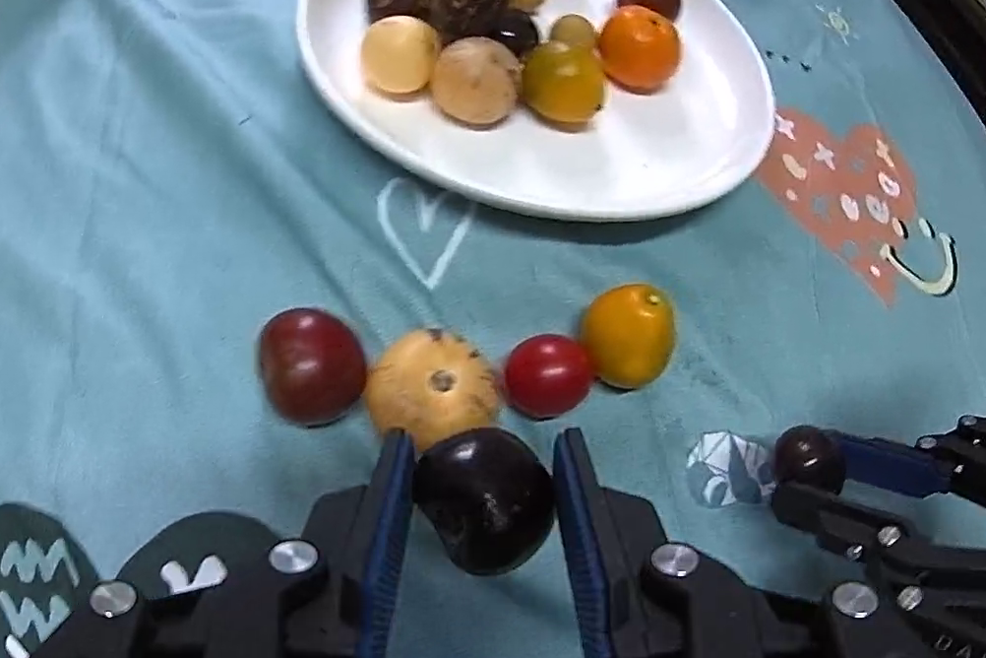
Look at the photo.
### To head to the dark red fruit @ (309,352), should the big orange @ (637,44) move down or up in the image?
Down

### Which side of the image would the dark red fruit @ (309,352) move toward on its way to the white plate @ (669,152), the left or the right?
Right

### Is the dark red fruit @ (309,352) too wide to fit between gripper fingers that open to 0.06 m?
Nope

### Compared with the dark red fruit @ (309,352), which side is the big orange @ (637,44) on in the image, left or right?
Right

